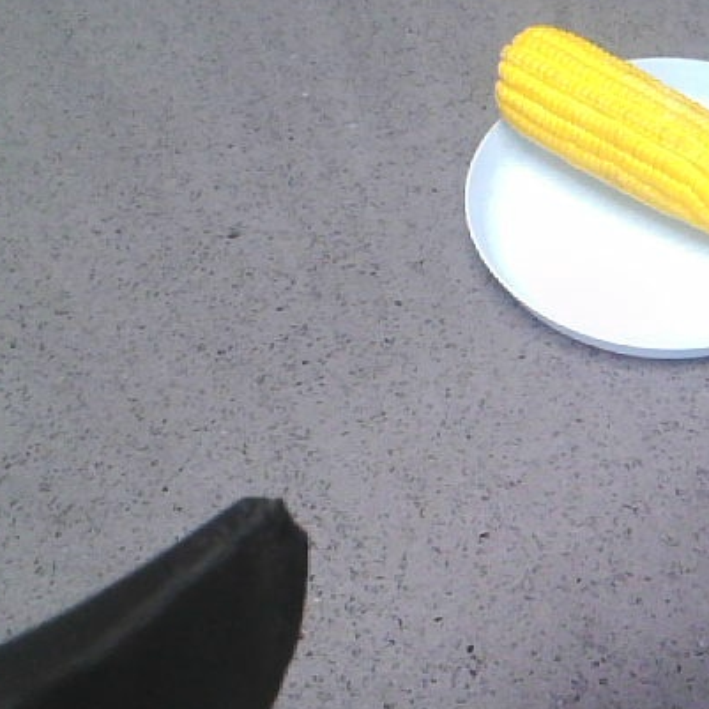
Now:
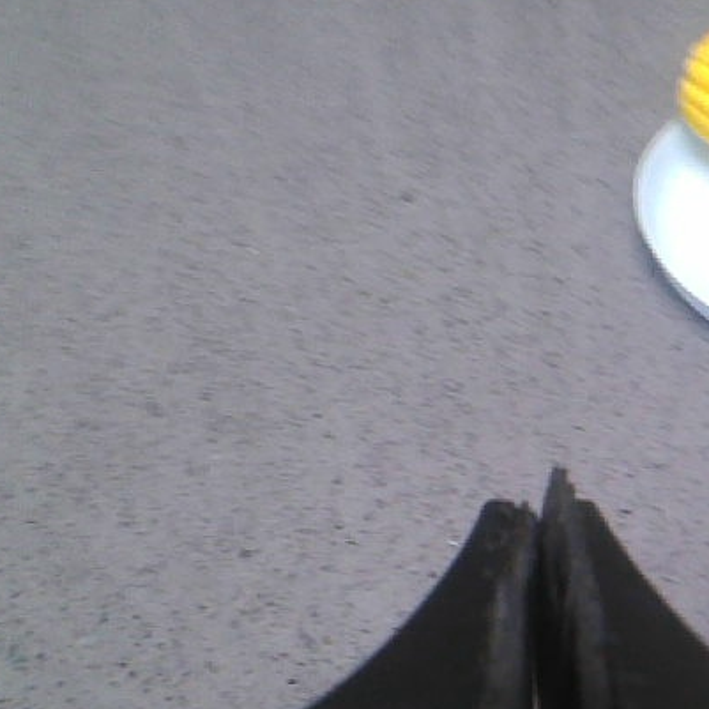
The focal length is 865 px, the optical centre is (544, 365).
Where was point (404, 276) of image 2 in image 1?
[239, 321]
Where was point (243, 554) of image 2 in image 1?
hidden
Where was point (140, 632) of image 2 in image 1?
out of view
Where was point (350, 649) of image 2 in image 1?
out of view
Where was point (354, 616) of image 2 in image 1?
hidden
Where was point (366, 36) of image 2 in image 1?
[173, 58]
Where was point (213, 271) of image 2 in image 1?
[38, 345]
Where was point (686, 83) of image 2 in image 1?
[500, 85]
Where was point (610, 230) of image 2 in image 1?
[444, 242]
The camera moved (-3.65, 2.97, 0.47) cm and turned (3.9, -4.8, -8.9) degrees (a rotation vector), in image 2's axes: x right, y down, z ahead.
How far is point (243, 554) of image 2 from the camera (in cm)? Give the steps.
Match in image 1: hidden, so can't triangulate
Depth ≈ 30.7 cm
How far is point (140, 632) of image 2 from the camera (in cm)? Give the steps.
Match in image 1: out of view, so can't triangulate
Depth ≈ 29.1 cm
